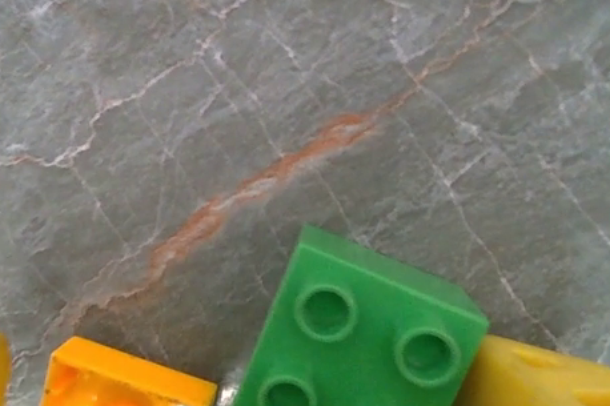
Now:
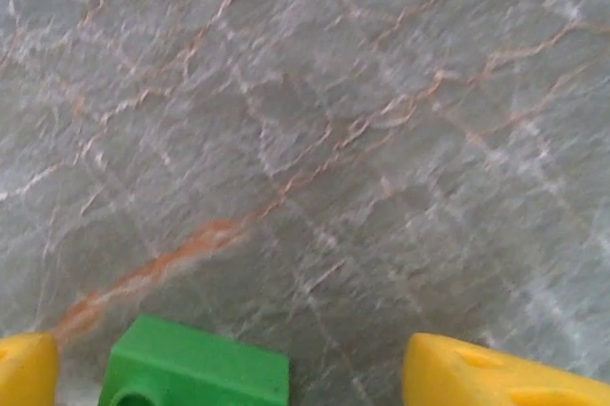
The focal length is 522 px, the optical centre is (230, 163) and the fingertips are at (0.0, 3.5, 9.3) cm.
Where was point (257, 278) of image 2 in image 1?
[392, 173]
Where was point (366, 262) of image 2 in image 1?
[514, 151]
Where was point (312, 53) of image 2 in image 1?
out of view
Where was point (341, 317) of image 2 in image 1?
[486, 212]
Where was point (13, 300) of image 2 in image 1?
[131, 210]
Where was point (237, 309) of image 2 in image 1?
[371, 208]
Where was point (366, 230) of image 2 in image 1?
[513, 116]
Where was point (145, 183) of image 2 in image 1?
[268, 79]
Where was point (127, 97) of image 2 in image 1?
out of view
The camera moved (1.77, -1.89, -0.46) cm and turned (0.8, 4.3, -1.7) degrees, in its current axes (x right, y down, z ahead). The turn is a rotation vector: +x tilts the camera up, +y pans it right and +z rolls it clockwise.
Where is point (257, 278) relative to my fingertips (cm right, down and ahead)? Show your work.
Match in image 1: (392, 173)
Lens distortion: small
With the camera's turn undone = (392, 173) rotated by (-0.8, -4.3, 1.7) degrees = (350, 184)
Parallax in y = 184 - 278 = -94 px
Pixels from centre = 184 - 163 = 21 px
Depth = (focal length × move down - pixels from centre × move ahead) / parallax = (522 × (-1.89) - 21 × (-0.46)) / (-94) = (-986.58 - (-9.66)) / (-94) = -976.92 / (-94) = 10.4 cm
Right of the camera = (x - centre x) × depth / focal length = (257 - 230) × 10.4 / 522 = 0.5 cm
Down from the camera = (y - centre y) × depth / focal length = (278 - 163) × 10.4 / 522 = 2.3 cm
Offset = (right, down, depth) - fingertips = (0.5, 2.3, 10.4) - (0.0, 3.5, 9.3) = (0.5, -1.2, 1.1) cm
Between the fingers? maybe
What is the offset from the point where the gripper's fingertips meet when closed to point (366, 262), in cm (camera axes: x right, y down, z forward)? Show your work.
Match in image 1: (514, 151)
Lens distortion: small
With the camera's turn undone = (514, 151) rotated by (-0.8, -4.3, 1.7) degrees = (465, 166)
Parallax in x = 465 - 366 = 99 px
Pixels from centre = 465 - 230 = 235 px
Depth = (focal length × move right - pixels from centre × move ahead) / parallax = (522 × 1.77 - 235 × (-0.46)) / 99 = (923.94 - (-108.1)) / 99 = 1032.04 / 99 = 10.4 cm
Right of the camera = (x - centre x) × depth / focal length = (366 - 230) × 10.4 / 522 = 2.7 cm
Down from the camera = (y - centre y) × depth / focal length = (262 - 163) × 10.4 / 522 = 2.0 cm
Offset = (right, down, depth) - fingertips = (2.7, 2.0, 10.4) - (0.0, 3.5, 9.3) = (2.7, -1.5, 1.1) cm
Between the fingers? no
